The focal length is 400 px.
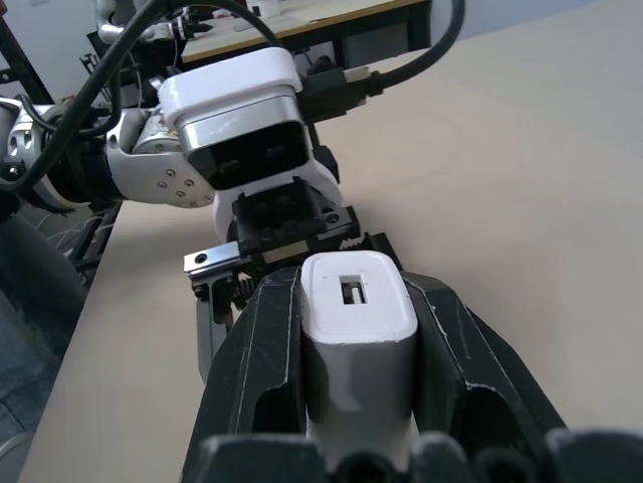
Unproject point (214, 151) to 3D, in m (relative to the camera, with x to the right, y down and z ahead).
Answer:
(-0.033, -0.029, 0.129)

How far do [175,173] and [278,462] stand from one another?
0.721 ft

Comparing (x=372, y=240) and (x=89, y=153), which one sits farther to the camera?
(x=89, y=153)

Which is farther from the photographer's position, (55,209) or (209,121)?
(55,209)

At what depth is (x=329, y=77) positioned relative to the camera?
145 mm

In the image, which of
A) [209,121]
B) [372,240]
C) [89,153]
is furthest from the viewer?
[89,153]

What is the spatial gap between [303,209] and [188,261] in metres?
0.052

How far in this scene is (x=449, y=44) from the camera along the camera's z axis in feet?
0.506

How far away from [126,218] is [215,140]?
25.0 cm

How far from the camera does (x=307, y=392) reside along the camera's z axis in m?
0.076

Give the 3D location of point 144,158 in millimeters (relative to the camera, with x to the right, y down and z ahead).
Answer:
(-102, -49, 236)

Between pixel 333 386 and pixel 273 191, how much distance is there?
109 mm

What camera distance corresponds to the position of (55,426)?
0.182 meters

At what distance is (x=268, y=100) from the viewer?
12.6cm

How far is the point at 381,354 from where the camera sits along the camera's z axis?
70mm

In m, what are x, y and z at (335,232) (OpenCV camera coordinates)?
(0.008, -0.003, 0.163)

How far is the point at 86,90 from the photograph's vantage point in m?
0.144

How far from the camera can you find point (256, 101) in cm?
12.6

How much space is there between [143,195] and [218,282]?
126 mm

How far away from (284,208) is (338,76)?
54 millimetres

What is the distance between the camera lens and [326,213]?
0.557 feet

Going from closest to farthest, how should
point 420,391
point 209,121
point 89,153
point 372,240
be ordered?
point 420,391 → point 209,121 → point 372,240 → point 89,153
